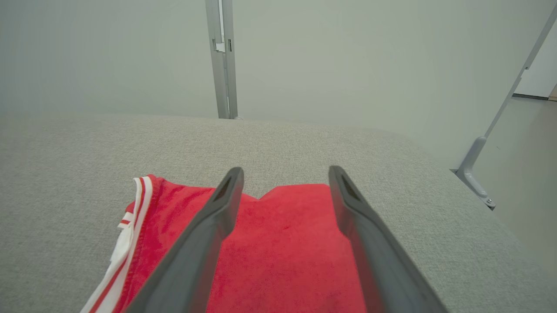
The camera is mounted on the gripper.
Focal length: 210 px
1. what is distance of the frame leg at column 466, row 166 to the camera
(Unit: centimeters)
84.9
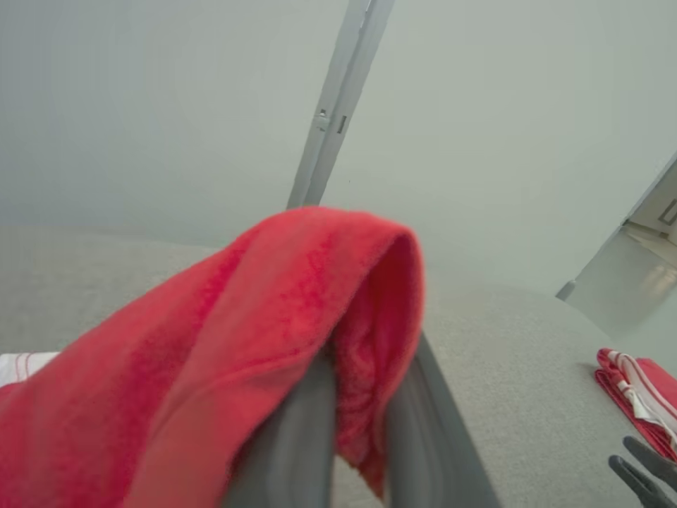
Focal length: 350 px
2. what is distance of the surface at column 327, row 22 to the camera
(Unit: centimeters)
52.6
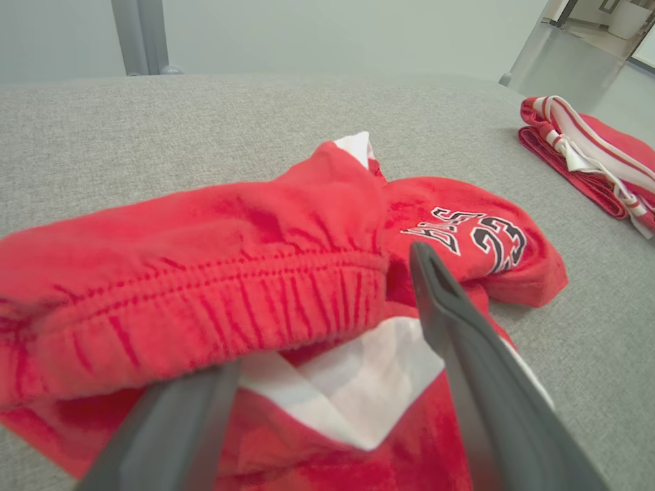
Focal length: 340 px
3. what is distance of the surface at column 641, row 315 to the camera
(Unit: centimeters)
21.3
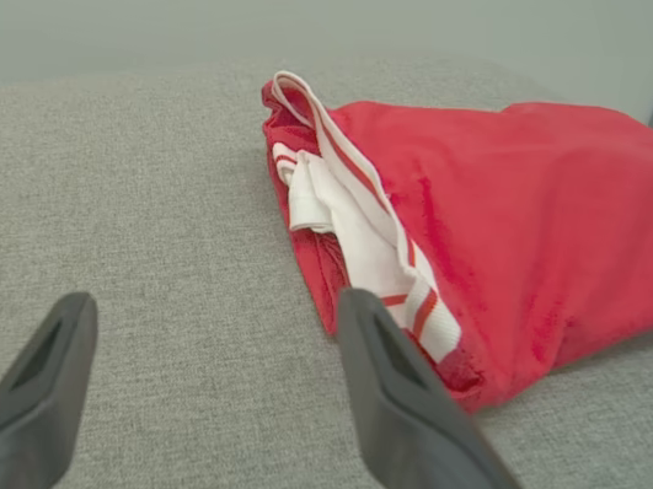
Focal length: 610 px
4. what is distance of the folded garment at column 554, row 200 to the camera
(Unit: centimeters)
25.7
